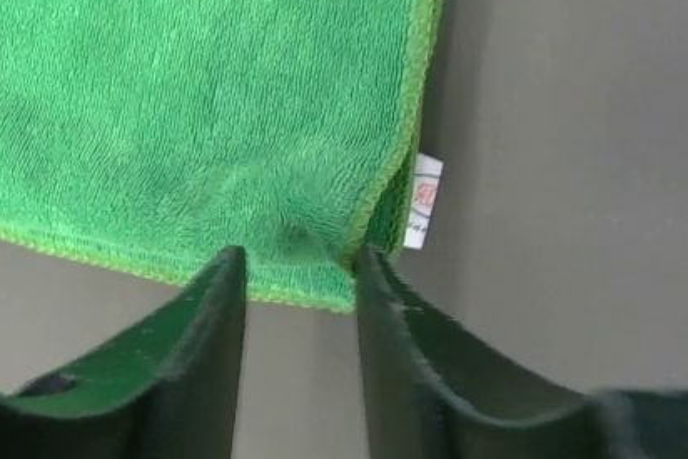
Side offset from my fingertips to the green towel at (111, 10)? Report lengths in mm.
left 57
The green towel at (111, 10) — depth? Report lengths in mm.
191
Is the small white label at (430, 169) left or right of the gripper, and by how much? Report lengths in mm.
right 35
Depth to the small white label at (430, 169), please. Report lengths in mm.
179
